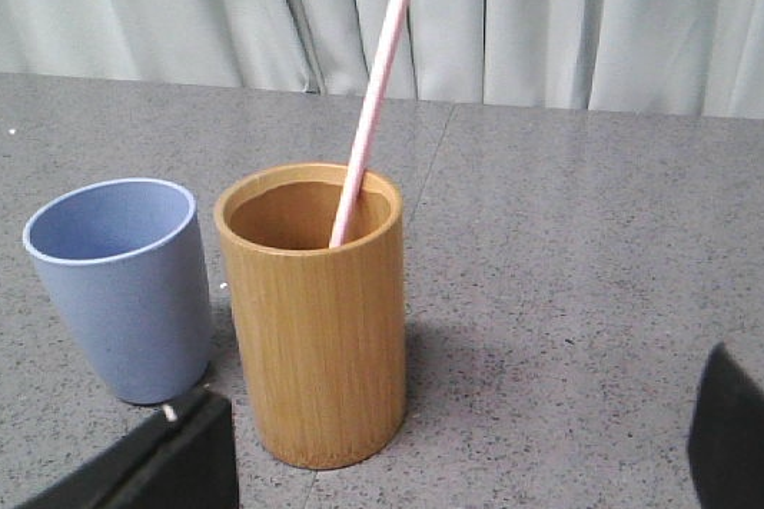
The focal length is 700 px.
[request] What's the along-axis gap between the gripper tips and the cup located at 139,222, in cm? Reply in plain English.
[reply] The along-axis distance from the fingertips to the cup located at 139,222 works out to 26.6 cm.
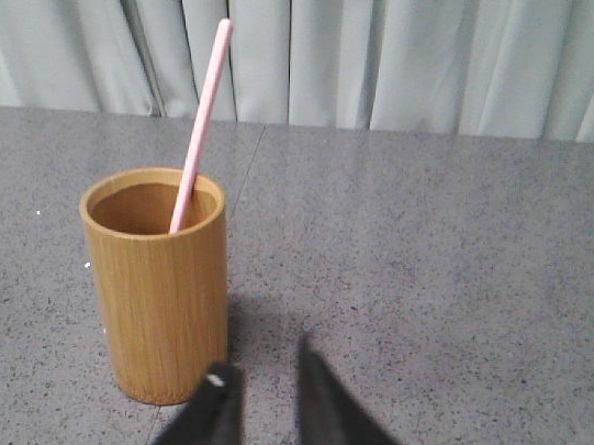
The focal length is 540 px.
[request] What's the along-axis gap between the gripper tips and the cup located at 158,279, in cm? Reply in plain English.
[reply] The along-axis distance from the fingertips to the cup located at 158,279 works out to 17.2 cm.
